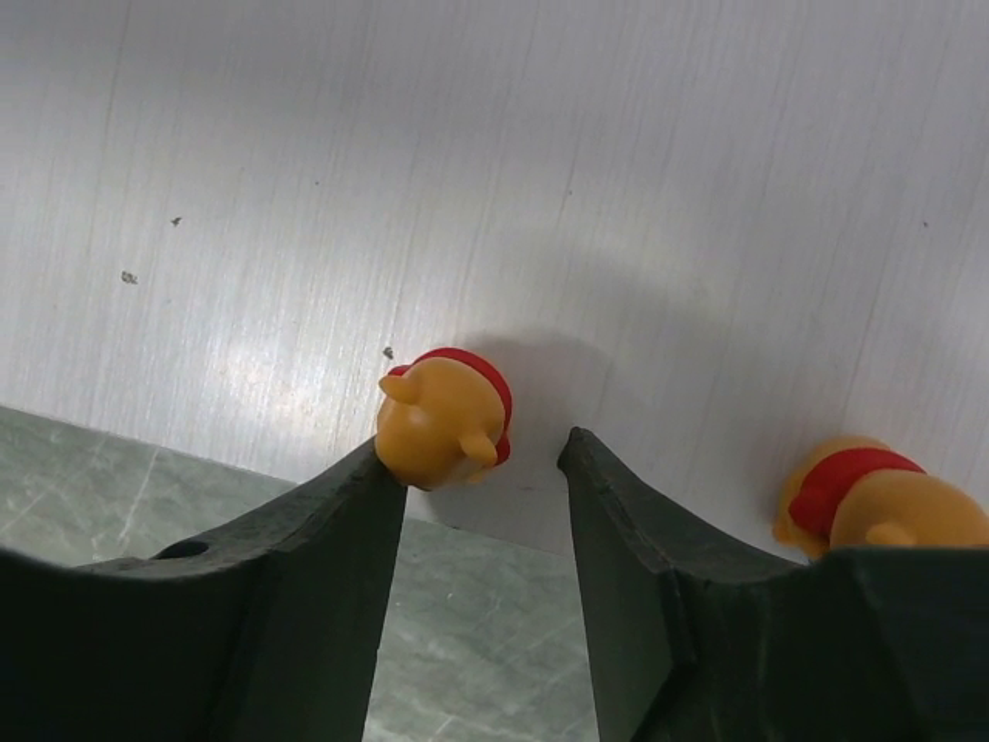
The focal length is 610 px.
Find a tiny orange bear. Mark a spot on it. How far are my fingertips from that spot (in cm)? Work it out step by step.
Where the fingertips would meet: at (484, 443), depth ≈ 14.9 cm
Tiny orange bear: at (856, 493), depth ≈ 11.4 cm
Ahead = object depth − fingertip depth = 11.4 − 14.9 = -3.5 cm
Right of the fingertips ≈ 7.1 cm
Down from the fingertips ≈ 0.5 cm
Total distance = √(ahead² + right² + down²) = √((-3.5)² + 7.1² + 0.5²) = 7.9 cm
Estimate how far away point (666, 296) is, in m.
0.147
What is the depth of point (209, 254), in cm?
15.9
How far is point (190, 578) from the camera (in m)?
0.052
